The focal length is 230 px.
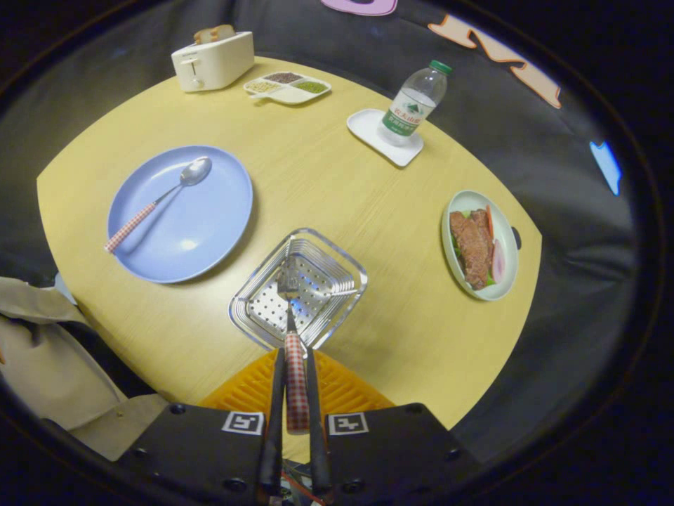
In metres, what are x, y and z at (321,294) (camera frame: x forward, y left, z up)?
(0.263, 0.017, -0.055)

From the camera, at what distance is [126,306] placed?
8.03 inches

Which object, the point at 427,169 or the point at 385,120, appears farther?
the point at 427,169

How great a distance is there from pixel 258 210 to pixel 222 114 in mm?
255

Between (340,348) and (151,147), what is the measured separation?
484mm

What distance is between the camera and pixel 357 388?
3.65 inches

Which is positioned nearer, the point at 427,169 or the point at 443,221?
the point at 443,221

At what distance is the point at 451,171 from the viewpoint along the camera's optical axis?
38.9 cm

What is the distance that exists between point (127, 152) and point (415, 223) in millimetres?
537

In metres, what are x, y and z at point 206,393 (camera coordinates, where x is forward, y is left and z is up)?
(0.203, 0.159, -0.207)

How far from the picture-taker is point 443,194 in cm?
36.4

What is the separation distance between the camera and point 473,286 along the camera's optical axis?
0.285 metres

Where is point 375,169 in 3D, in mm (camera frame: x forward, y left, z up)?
(342, -66, 152)

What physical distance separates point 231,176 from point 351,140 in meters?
0.211

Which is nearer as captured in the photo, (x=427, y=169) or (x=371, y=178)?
(x=371, y=178)

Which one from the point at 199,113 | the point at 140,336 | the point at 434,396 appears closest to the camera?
the point at 140,336

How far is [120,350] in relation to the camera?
0.182m

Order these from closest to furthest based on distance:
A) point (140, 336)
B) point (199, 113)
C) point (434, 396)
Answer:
1. point (140, 336)
2. point (434, 396)
3. point (199, 113)

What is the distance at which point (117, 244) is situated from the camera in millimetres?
185

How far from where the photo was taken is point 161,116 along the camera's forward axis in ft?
0.935

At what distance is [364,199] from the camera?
0.321 m

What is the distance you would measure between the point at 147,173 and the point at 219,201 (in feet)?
0.454

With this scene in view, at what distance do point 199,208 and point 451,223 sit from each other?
0.362 metres
